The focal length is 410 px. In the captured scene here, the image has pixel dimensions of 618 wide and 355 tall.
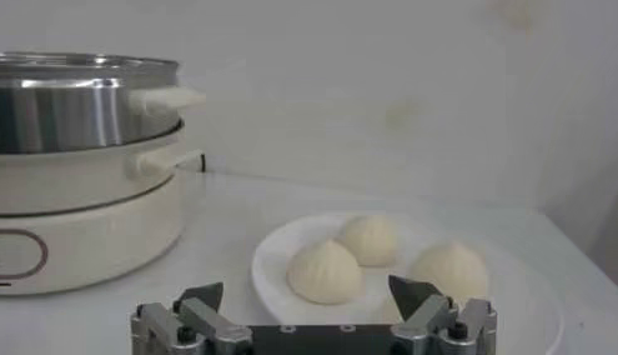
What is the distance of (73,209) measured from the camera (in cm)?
38.9

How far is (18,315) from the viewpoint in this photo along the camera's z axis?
0.371 m

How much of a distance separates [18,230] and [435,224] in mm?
542

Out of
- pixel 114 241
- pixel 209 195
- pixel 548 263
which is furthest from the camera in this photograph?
pixel 209 195

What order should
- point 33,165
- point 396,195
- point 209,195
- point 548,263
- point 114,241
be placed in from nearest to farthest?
point 33,165
point 114,241
point 548,263
point 209,195
point 396,195

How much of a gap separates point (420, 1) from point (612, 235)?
1.698ft

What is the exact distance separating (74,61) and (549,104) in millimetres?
727

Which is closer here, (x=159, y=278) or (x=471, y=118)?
(x=159, y=278)

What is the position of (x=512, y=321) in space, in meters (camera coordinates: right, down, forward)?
(0.198, 0.140, 0.402)

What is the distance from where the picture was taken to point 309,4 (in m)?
0.694

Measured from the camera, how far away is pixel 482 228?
64.0cm

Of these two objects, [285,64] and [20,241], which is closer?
[20,241]

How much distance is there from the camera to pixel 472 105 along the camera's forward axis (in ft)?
2.289

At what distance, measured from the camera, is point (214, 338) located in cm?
14.5

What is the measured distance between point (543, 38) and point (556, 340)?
495mm

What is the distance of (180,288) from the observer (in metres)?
0.432

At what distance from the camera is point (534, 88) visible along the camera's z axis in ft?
2.221

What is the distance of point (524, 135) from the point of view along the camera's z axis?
700 mm

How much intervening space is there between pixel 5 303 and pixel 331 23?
1.955 ft

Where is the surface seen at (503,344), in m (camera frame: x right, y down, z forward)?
(0.174, 0.150, 0.370)

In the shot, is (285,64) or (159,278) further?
(285,64)

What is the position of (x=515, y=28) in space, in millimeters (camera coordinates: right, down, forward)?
(318, -230, 657)

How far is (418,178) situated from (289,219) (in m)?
0.267
